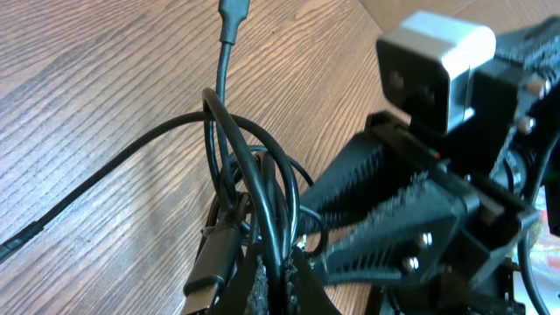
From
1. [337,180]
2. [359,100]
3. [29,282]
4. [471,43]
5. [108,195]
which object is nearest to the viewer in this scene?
[471,43]

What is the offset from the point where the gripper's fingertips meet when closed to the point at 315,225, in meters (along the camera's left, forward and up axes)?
(-0.020, 0.062, -0.003)

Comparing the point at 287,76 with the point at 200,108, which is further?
the point at 287,76

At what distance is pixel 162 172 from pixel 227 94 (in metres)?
0.138

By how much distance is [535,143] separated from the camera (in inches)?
6.35

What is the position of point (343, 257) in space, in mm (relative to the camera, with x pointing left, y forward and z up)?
(-29, 130, -46)

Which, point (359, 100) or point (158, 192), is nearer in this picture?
point (158, 192)

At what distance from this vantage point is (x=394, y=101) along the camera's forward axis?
14.7 cm

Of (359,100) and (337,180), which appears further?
(359,100)

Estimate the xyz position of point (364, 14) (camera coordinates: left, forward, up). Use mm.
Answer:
(-198, 671, 341)

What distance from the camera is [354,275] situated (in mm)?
137

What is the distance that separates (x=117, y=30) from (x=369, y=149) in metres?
0.318

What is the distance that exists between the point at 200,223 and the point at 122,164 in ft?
0.326

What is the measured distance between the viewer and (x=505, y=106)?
0.109m

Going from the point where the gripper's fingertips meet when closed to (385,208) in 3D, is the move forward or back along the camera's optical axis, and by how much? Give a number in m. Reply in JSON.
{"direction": "forward", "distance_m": 0.037}

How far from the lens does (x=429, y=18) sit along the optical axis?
118 millimetres

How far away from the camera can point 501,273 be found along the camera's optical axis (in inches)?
11.92

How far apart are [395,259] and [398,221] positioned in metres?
0.026

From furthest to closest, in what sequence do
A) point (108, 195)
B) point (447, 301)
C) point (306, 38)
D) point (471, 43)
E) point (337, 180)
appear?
point (306, 38) > point (447, 301) > point (108, 195) > point (337, 180) > point (471, 43)

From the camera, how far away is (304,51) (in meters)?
0.499

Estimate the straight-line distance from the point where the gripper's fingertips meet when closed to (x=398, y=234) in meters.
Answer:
0.062

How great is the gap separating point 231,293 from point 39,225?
256 mm

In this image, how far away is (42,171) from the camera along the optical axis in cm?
24.5

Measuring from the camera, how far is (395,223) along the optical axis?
12.6 cm

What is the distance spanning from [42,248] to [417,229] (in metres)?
0.279

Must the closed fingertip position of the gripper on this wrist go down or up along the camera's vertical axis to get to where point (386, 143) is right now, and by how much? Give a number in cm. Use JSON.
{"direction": "up", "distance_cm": 4.2}

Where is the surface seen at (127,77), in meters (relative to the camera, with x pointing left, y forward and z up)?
(0.169, 0.310, 0.089)
